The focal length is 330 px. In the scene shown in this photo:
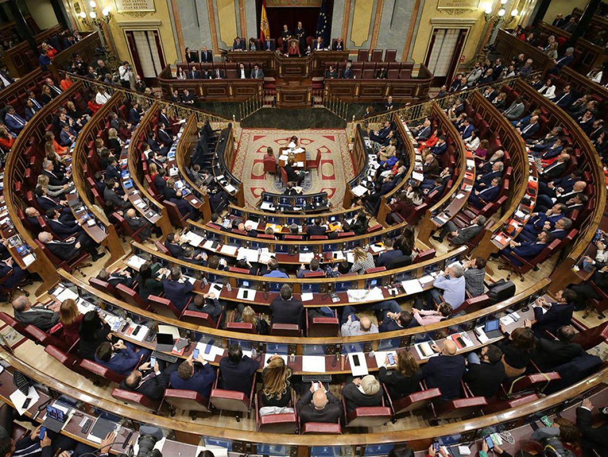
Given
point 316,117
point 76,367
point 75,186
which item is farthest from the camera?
point 316,117

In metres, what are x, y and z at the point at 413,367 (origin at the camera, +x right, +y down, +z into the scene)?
(1.32, 1.68, 3.96)

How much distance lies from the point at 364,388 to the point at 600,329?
3336 mm

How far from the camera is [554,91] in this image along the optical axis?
1116 cm

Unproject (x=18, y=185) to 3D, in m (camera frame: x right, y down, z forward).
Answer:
(-6.74, -1.01, 7.75)

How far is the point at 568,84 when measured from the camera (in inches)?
421

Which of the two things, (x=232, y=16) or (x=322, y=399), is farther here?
(x=232, y=16)

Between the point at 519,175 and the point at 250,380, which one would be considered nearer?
the point at 250,380

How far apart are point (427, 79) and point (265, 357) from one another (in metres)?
13.3

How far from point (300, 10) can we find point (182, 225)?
43.0 ft

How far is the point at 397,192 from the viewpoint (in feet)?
28.2

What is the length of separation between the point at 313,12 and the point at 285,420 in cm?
1734

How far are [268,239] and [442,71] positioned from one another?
14.7 m

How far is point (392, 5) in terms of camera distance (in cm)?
1447

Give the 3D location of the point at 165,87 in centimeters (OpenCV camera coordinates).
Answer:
(-564, -573, 1343)

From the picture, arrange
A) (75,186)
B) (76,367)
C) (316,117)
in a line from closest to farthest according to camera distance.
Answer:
(76,367) < (75,186) < (316,117)

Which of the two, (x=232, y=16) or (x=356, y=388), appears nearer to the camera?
(x=356, y=388)

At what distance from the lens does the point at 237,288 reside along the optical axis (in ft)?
18.8

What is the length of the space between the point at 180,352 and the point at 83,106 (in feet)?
36.3

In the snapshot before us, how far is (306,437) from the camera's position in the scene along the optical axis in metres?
3.42

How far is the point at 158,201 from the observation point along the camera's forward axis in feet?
26.1

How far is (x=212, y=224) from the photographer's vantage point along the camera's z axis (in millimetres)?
7586

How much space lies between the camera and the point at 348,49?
15461mm
